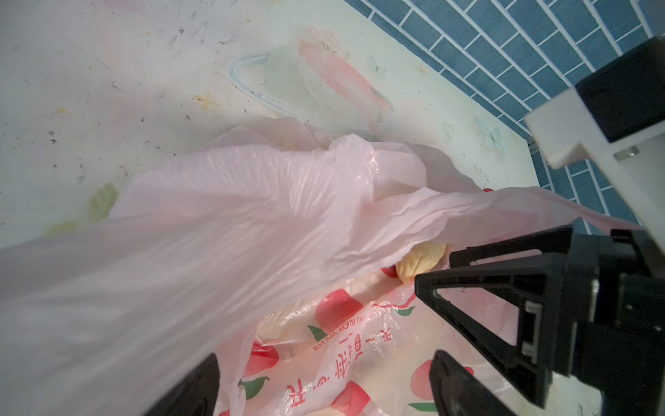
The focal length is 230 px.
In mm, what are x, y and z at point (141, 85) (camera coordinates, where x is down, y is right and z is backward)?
(-126, -173, -222)

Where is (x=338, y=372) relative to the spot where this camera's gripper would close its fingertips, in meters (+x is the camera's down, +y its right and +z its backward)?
(0.059, 0.013, -0.095)

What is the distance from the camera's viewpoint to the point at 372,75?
1.348ft

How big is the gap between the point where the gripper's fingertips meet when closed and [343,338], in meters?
0.114

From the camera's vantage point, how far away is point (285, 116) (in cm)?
29.1

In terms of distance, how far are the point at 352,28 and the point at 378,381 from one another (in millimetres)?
511

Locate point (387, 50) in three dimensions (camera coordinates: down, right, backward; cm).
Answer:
(-32.7, 12.6, -46.0)

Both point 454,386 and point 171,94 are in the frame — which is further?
point 171,94

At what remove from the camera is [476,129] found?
55.3 cm

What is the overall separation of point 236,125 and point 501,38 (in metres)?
0.598

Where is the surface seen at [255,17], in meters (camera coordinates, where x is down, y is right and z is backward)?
(-0.264, -0.093, -0.315)

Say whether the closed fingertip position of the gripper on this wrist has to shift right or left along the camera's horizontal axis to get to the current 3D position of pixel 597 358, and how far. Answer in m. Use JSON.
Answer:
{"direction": "right", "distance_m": 0.107}

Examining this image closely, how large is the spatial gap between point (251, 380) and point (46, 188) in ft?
0.653

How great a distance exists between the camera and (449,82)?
1.828ft

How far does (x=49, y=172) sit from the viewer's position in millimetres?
173

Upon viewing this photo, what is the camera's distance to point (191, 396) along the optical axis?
0.072m

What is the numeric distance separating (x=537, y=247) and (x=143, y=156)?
30.6 cm

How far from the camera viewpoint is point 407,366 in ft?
0.768

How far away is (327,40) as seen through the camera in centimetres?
37.8

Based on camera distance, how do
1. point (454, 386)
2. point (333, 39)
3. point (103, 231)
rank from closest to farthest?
1. point (454, 386)
2. point (103, 231)
3. point (333, 39)

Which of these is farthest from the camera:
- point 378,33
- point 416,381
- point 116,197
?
point 378,33

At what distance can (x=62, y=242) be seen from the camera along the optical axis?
15.6 centimetres

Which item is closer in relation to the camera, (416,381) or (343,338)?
(343,338)

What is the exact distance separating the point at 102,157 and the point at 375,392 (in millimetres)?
302

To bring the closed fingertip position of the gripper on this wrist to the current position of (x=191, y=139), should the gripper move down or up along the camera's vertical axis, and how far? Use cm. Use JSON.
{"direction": "up", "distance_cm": 13.1}

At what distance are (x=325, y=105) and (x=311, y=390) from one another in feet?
1.042

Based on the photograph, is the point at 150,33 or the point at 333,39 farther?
the point at 333,39
